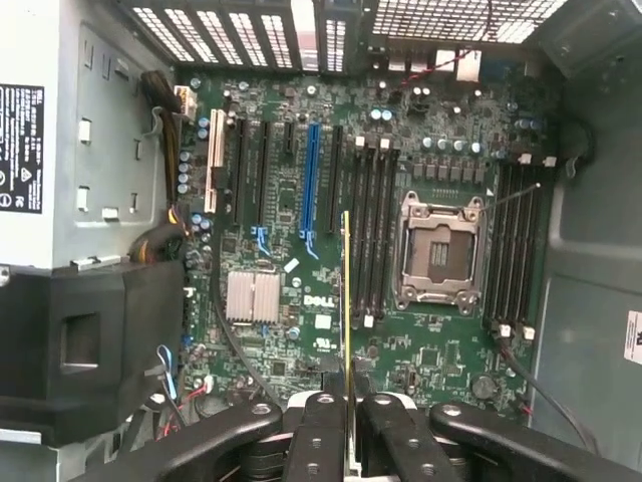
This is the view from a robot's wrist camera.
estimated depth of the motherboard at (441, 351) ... 35.2 centimetres
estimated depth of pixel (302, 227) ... 34.1 centimetres
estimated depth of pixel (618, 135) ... 27.3 centimetres
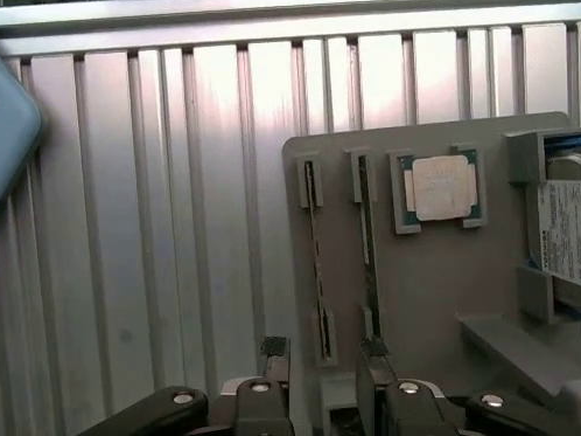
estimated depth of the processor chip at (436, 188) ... 31.6 centimetres
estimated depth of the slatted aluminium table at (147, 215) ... 33.9 centimetres
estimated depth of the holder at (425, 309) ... 33.5 centimetres
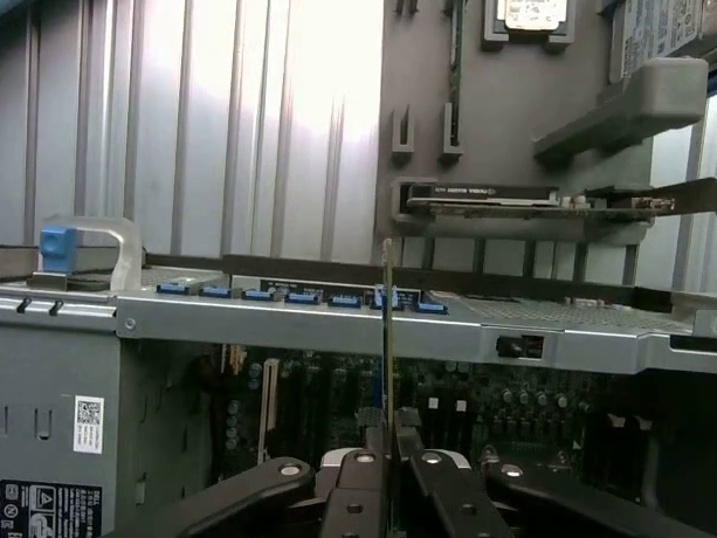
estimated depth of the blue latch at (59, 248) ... 20.1 centimetres
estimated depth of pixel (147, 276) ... 29.1 centimetres
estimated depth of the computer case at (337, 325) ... 19.6 centimetres
